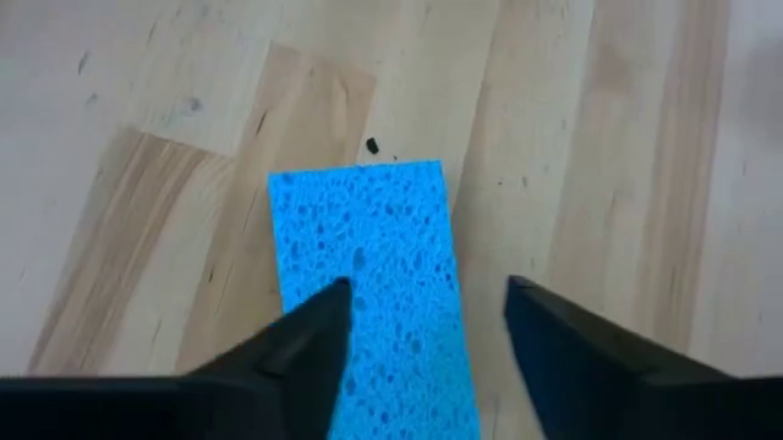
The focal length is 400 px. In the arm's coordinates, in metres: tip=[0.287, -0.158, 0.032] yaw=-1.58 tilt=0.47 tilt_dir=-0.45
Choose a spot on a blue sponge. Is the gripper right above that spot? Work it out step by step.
Blue sponge: pixel (360, 215)
Spot straight below the gripper: (411, 286)
Gap right in the image ≈ -0.017 m
Gap up in the image ≈ 0.023 m
Image right, in the arm's axes = (cos(yaw), sin(yaw)) = (cos(-1.58), sin(-1.58)) = (-0.009, -1.000)
Image up, in the arm's axes = (-sin(yaw), cos(yaw)) = (1.000, -0.009)
Move = gap right × image right + gap up × image up = -0.017 × (-0.009, -1.000) + 0.023 × (1.000, -0.009) = (0.023, 0.017) m
Target = tip + move = (0.287, -0.158) + (0.023, 0.017) = (0.310, -0.141) m
Distance to move = √(0.023² + 0.017²) = 0.029 m
Lined up (within 0.02 m)? 0.029 ≥ 0.02, so no
